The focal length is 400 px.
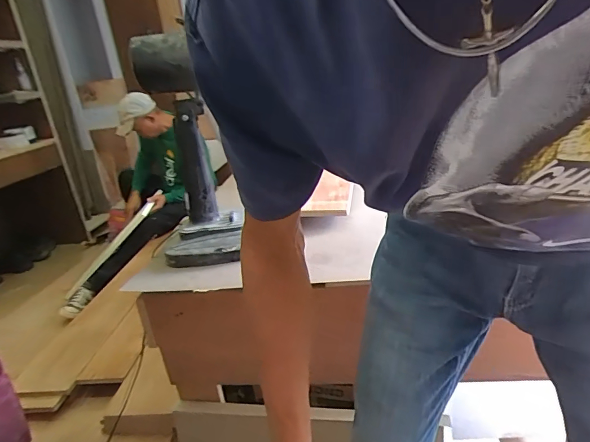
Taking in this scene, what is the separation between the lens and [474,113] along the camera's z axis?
21.3 centimetres

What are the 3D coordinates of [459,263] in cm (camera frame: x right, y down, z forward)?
(19.5, 5.0, 47.2)

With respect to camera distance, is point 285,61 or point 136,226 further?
point 136,226

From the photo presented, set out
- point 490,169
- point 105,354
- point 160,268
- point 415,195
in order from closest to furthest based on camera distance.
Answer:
point 490,169
point 415,195
point 160,268
point 105,354

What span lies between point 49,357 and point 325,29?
4.756 ft

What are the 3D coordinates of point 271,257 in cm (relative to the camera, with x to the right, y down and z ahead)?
(-2.6, 3.9, 43.0)

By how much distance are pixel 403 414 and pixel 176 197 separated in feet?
7.01

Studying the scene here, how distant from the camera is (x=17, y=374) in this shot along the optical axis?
1178 mm

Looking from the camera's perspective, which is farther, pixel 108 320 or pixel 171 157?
pixel 171 157

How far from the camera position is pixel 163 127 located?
2.21 metres

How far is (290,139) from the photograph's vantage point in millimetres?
282

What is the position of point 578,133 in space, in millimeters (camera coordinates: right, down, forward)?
(140, -43, 197)

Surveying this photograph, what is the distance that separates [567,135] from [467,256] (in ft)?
0.94

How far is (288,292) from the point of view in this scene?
0.43 meters

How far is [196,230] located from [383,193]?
0.74 meters

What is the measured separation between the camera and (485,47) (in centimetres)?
15.3

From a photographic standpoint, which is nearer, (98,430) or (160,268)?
(160,268)

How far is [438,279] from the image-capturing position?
1.599ft

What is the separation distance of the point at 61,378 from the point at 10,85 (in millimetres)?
1902

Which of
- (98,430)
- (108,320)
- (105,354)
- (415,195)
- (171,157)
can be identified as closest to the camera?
(415,195)

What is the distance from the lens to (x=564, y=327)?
1.465 feet

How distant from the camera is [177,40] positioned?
79.7 centimetres

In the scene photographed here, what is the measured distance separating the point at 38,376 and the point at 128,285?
0.68 metres
